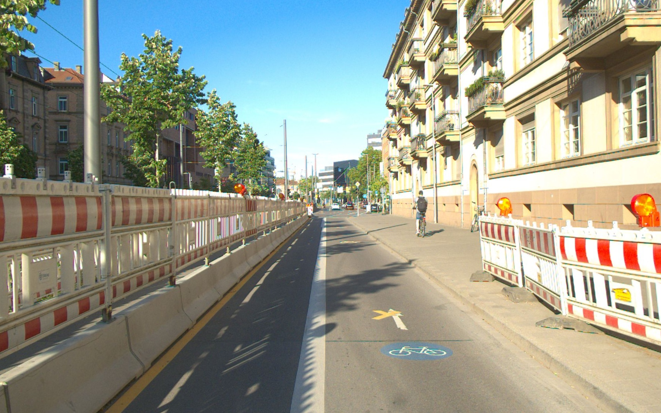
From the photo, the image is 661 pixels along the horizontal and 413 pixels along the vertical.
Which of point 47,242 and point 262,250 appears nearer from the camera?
point 47,242

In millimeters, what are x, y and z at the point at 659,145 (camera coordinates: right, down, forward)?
(6576, -1159, 11811)

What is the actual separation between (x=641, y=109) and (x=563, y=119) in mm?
3652

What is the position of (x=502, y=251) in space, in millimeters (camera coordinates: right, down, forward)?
(2868, 724, 9945)

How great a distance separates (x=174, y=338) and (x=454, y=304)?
4181 mm

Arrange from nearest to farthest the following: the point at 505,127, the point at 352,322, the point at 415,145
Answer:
the point at 352,322
the point at 505,127
the point at 415,145

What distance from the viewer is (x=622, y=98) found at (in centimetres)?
1380

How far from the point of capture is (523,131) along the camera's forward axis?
20985mm

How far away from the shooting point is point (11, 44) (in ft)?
24.8

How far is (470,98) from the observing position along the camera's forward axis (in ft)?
81.7

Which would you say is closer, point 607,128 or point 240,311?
point 240,311

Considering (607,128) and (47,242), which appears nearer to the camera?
(47,242)

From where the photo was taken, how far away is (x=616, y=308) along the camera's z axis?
7.05 metres

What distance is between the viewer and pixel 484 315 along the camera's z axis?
7.90 metres

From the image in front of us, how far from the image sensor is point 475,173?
28.3 meters

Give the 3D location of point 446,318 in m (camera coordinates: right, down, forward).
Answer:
(1.48, 1.36, 7.62)

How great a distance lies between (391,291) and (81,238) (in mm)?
6250

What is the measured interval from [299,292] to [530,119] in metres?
13.3

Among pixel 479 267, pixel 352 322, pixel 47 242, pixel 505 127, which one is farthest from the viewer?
pixel 505 127

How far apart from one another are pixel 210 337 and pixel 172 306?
1.74ft

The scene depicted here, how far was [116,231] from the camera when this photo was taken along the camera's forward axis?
524 cm

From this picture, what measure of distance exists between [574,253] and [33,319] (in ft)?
17.8

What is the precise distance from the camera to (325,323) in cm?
738
